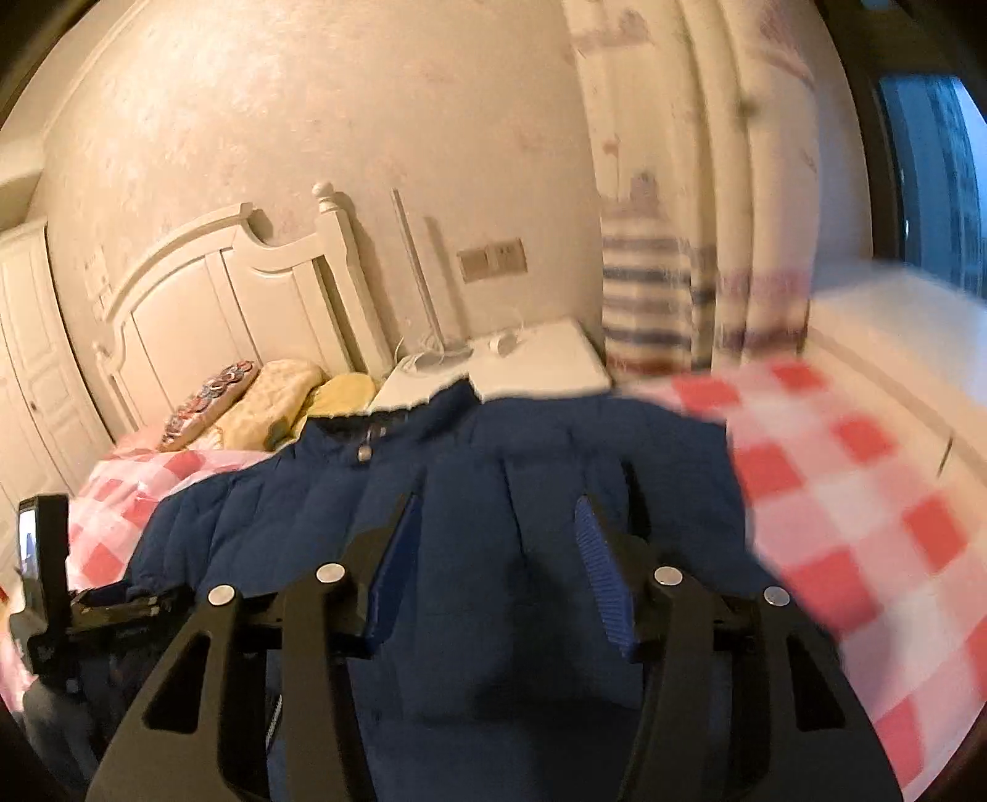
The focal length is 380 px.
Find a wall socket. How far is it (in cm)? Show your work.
Pixel: (495, 260)
Endpoints: (460, 266), (525, 255)
Span in pixels = √((525 − 460)² + (266 − 255)²) = 66 px
True span ≈ 17.8 cm
Distance = focal length × true span ÷ span in pixels = 380 × 17.8 ÷ 66 = 102.5 cm
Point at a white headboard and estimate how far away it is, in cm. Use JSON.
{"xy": [210, 299], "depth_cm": 96.2}
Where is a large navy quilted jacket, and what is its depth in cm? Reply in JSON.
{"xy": [498, 691], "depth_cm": 11.0}
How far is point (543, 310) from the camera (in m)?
1.034
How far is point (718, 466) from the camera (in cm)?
18.7
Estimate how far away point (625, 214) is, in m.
0.626
